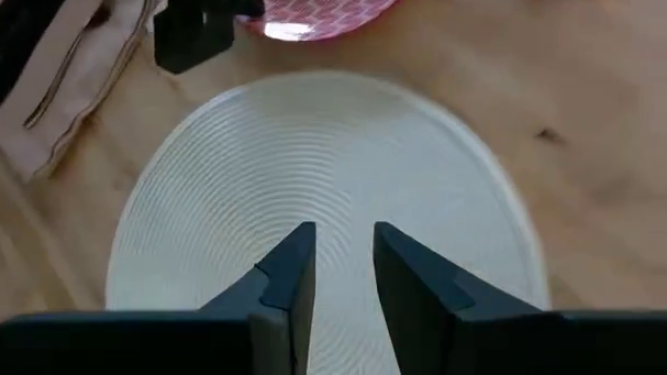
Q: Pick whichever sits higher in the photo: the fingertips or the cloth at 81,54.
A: The cloth at 81,54 is higher in the photo.
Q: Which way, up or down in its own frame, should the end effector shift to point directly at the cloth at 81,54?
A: To aim directly at the cloth at 81,54, the end effector must shift, in its own frame, up.
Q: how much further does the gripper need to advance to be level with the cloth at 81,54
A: In the gripper's forward direction, the gap from the tips to the cloth at 81,54 measures 33.1 centimetres.
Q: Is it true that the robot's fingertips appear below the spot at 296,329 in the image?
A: No.
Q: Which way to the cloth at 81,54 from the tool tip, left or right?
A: To grasp the cloth at 81,54, the jaws have to slide left.
